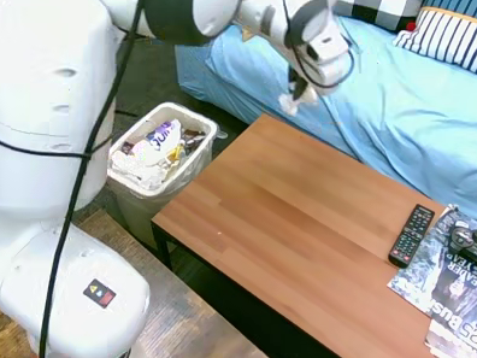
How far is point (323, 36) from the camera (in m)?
0.857
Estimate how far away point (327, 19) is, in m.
0.791
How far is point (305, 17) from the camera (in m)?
0.741
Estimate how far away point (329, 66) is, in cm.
86.1
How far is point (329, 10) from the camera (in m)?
0.784
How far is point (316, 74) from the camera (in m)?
0.910
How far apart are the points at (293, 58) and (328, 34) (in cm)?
11.3
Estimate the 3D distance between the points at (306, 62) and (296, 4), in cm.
19.8
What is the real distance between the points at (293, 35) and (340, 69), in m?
0.161
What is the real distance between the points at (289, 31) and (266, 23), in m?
0.042
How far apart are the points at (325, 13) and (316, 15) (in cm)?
3.5
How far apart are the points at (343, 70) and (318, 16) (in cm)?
15.5
